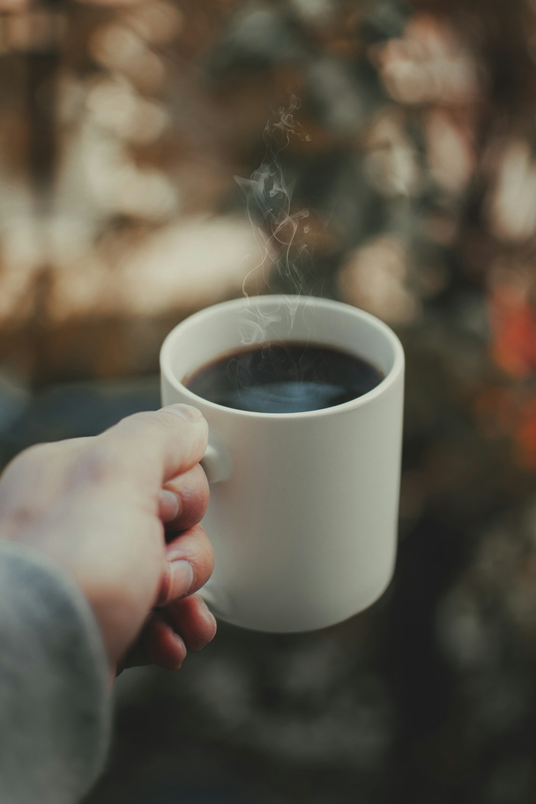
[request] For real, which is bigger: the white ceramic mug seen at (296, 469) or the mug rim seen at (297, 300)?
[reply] Physically, out of the mug rim seen at (297, 300) and the white ceramic mug seen at (296, 469), the larger is the white ceramic mug.
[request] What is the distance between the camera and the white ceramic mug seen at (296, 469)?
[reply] The range from the camera to the white ceramic mug seen at (296, 469) is 37.8 cm.
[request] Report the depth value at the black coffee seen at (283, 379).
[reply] In camera coordinates, the black coffee seen at (283, 379) has a depth of 42.2 cm.
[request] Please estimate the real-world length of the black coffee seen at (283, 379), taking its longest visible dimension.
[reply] The longest measurement of the black coffee seen at (283, 379) is around 7.1 cm.
